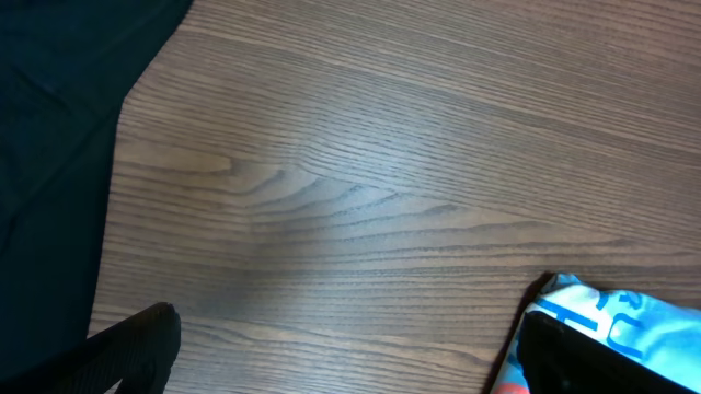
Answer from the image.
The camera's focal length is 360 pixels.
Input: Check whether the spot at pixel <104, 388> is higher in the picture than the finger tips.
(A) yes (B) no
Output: B
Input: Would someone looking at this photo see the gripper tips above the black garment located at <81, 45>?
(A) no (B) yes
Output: A
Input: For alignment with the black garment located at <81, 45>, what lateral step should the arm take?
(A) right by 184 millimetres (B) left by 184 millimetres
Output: B
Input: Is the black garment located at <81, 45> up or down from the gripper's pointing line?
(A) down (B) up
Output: B
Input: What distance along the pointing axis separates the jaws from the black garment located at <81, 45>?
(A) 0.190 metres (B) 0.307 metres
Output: A
